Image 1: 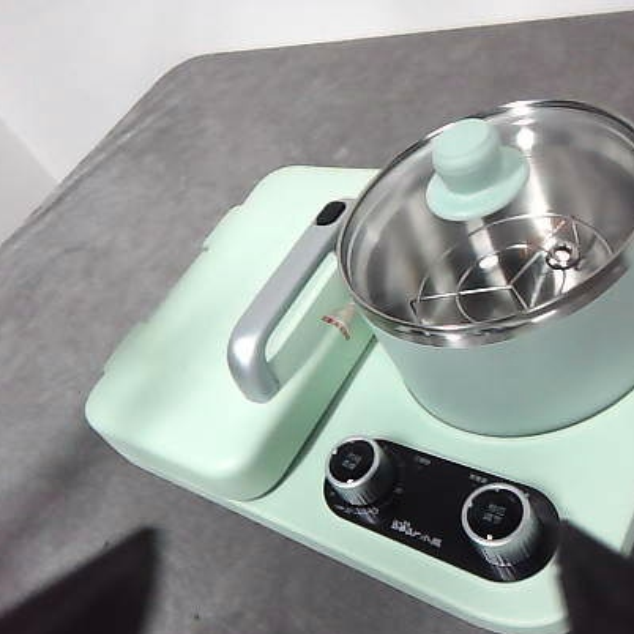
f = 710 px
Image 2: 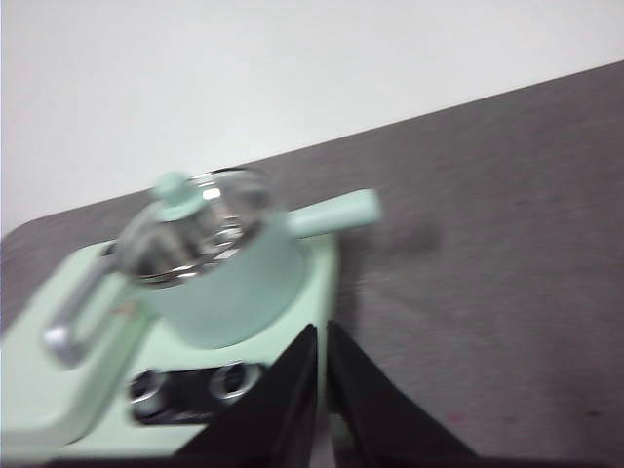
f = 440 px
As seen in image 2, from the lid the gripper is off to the right.
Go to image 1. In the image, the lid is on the right.
